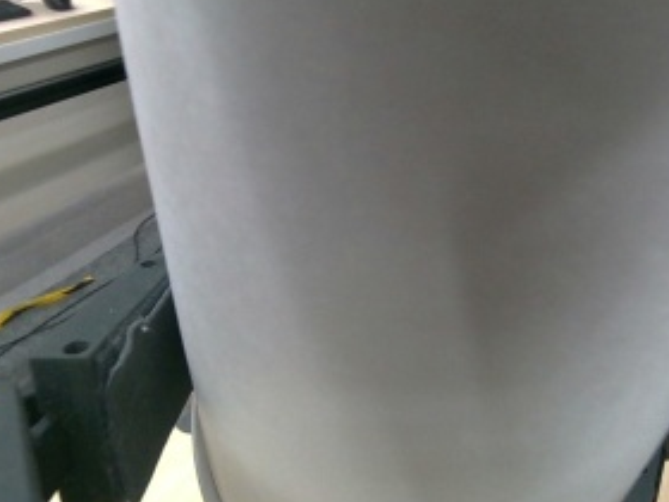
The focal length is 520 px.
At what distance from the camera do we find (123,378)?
0.236ft

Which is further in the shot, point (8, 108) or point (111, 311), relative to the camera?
point (8, 108)

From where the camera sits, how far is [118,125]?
5.365 feet

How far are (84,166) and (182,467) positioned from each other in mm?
1340

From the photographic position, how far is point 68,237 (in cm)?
180.9

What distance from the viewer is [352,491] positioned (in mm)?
66

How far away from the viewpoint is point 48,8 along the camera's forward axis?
1.477 meters

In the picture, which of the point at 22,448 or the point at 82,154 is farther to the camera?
the point at 82,154

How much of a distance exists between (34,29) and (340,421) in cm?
159.8

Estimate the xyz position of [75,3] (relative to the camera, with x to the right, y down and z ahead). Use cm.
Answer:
(-75.3, -72.1, 152.5)

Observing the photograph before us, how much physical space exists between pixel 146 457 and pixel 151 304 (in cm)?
2.2

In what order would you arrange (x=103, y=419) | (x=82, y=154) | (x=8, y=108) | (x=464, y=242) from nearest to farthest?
(x=464, y=242) < (x=103, y=419) < (x=8, y=108) < (x=82, y=154)

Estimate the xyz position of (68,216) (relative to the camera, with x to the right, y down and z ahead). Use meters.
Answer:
(-0.946, -0.124, 1.888)

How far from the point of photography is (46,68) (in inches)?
53.40

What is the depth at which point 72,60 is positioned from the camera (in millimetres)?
1420

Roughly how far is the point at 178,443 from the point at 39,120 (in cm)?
122.8

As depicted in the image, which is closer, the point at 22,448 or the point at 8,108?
the point at 22,448

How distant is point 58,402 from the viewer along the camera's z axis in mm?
69

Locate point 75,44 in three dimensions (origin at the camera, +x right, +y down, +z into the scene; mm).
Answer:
(-691, -553, 1402)

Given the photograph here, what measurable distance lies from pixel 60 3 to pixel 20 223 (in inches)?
24.56

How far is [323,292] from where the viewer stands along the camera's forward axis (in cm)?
5.0

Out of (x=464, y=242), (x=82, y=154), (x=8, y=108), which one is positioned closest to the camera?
(x=464, y=242)
